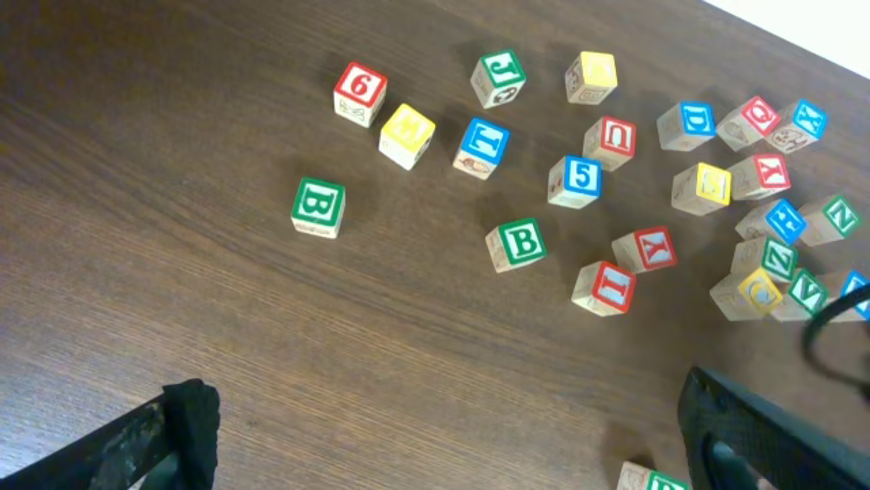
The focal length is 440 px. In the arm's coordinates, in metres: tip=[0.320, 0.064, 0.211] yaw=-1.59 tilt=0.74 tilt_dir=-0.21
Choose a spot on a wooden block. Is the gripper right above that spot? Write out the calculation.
Wooden block: at (702, 183)
Going straight down, the gripper lands at: (379, 378)
Offset right in the image ≈ 0.253 m
Offset up in the image ≈ 0.154 m
Image right, in the arm's axes = (cos(yaw), sin(yaw)) = (cos(-1.59), sin(-1.59)) = (-0.019, -1.000)
Image up, in the arm's axes = (-sin(yaw), cos(yaw)) = (1.000, -0.019)
Move = offset right * image right + offset up * image up = 0.253 * (-0.019, -1.000) + 0.154 * (1.000, -0.019) = (0.149, -0.256) m
New position = tip + move = (0.320, 0.064) + (0.149, -0.256) = (0.469, -0.192) m
Distance to move = sqrt(0.149^2 + (-0.256)^2) = 0.296 m
Lined up (within 0.02 m)? 0.296 >= 0.02, so no
